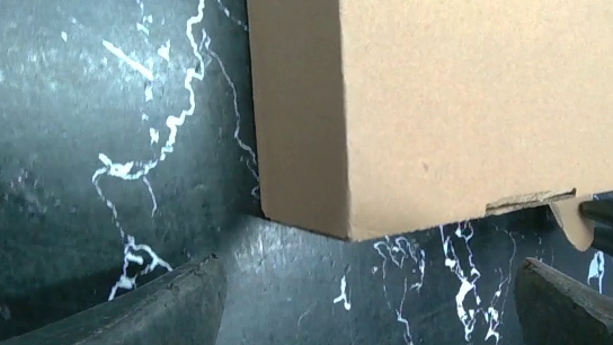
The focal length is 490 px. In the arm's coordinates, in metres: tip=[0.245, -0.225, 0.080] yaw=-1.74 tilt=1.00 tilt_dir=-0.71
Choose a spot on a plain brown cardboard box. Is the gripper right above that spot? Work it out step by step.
Plain brown cardboard box: at (446, 51)
Going straight down, the gripper lands at: (273, 243)
Error right in the image ≈ 0.035 m
Error up in the image ≈ 0.071 m
Image right, in the arm's axes = (cos(yaw), sin(yaw)) = (cos(-1.74), sin(-1.74)) = (-0.168, -0.986)
Image up, in the arm's axes = (-sin(yaw), cos(yaw)) = (0.986, -0.168)
Move = error right · image right + error up · image up = 0.035 · (-0.168, -0.986) + 0.071 · (0.986, -0.168) = (0.064, -0.046) m
New position = tip + move = (0.245, -0.225) + (0.064, -0.046) = (0.309, -0.271) m
Distance to move = √(0.064² + (-0.046)²) = 0.079 m
Lined up (within 0.02 m)? 0.079 ≥ 0.02, so no
